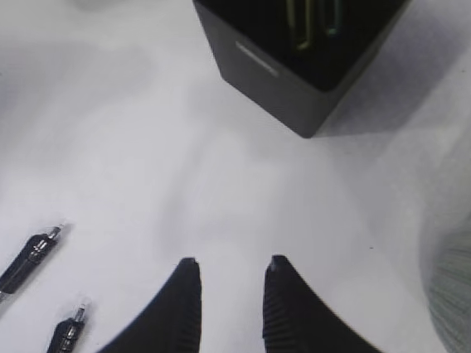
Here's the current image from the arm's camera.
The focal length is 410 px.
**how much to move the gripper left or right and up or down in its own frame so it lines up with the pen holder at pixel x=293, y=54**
right: 0.042 metres, then up: 0.042 metres

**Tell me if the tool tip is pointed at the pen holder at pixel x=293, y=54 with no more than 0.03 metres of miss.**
no

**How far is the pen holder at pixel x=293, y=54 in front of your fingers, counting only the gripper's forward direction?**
0.154 metres

